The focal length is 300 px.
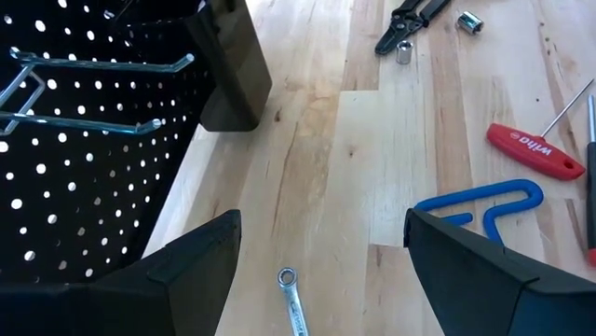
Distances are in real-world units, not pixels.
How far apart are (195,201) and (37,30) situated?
0.612ft

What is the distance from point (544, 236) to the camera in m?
0.231

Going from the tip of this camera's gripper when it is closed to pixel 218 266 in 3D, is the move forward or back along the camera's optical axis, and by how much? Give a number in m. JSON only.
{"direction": "back", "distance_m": 0.027}

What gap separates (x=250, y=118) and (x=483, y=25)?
299 millimetres

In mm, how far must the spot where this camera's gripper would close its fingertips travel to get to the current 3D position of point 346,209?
173

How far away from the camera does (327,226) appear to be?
274 millimetres

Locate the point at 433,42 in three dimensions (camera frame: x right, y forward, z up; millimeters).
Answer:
(163, 365, 156)

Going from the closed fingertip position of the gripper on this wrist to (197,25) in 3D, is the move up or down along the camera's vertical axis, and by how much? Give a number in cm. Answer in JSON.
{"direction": "up", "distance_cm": 12.2}

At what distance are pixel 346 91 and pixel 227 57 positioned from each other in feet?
0.515

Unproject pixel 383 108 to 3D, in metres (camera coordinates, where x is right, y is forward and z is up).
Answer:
(0.091, 0.329, 0.067)

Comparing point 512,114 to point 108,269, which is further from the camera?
point 512,114

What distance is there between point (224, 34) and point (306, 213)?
0.169m

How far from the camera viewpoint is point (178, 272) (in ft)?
0.202

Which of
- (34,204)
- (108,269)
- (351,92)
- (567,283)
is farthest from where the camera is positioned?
(351,92)

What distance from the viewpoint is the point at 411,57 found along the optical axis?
360mm

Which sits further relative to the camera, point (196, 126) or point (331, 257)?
point (196, 126)

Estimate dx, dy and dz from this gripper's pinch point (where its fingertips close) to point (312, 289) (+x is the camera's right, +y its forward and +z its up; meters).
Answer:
(0.000, 0.139, -0.079)

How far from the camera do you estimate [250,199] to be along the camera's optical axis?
307mm

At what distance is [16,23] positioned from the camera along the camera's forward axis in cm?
17.6

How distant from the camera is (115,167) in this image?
0.823ft

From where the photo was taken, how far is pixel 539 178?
254 millimetres

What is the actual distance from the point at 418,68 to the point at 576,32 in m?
0.168

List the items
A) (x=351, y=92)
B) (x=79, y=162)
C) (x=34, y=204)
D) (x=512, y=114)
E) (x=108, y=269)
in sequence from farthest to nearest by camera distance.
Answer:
(x=351, y=92), (x=512, y=114), (x=108, y=269), (x=79, y=162), (x=34, y=204)

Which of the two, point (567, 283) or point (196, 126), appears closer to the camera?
point (567, 283)

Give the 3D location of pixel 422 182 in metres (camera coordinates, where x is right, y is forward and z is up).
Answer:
(0.112, 0.276, -0.011)

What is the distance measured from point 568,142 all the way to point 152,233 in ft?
1.300

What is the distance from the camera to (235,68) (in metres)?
0.260
